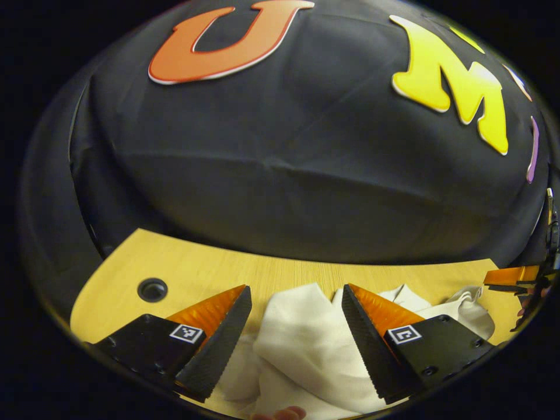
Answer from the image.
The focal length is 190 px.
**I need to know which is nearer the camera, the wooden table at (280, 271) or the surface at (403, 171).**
the surface at (403, 171)

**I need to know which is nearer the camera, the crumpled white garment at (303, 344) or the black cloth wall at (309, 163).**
the crumpled white garment

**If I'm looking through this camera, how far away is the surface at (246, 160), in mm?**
271 millimetres

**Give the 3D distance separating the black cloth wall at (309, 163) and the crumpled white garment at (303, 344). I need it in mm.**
286 millimetres

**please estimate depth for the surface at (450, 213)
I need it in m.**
0.262 metres

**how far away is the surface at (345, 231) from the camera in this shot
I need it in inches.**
12.7 inches

